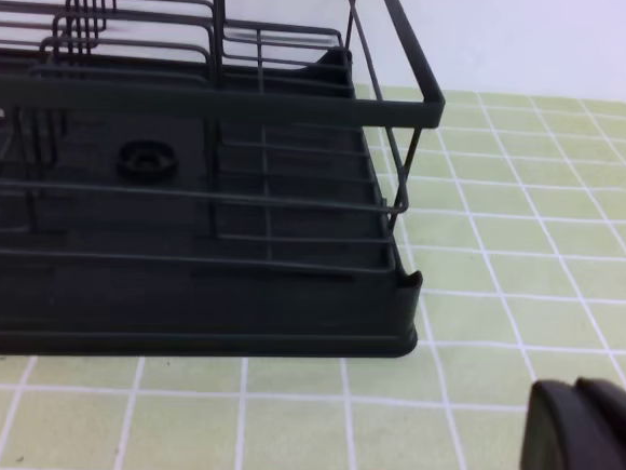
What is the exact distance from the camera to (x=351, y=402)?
0.957ft

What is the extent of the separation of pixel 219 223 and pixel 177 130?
10.3cm

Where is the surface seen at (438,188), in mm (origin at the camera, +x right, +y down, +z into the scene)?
(84, -31, 440)

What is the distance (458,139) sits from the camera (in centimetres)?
49.7

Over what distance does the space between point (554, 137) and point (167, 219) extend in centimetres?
31.8

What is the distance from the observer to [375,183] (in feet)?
1.312

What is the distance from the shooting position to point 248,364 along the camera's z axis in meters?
0.301

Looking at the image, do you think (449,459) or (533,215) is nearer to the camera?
(449,459)

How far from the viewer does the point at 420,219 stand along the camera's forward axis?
410 mm

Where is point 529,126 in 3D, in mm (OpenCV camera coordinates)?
(171, -85, 526)

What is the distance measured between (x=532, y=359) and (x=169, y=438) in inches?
7.10

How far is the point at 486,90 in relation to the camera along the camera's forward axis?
0.565 meters

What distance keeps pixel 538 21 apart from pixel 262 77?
0.733ft

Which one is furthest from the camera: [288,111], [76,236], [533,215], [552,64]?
[552,64]

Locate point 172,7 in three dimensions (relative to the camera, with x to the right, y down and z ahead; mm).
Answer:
(-106, -170, 500)

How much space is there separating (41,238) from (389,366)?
0.184 m

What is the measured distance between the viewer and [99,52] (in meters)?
0.503

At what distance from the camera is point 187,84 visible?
479mm

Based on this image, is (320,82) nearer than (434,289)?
No

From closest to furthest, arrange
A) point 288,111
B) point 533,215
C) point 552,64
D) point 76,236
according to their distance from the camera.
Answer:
point 288,111 → point 76,236 → point 533,215 → point 552,64

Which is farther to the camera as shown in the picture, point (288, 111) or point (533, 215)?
point (533, 215)

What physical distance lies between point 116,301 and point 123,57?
0.859 ft

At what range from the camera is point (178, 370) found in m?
0.293
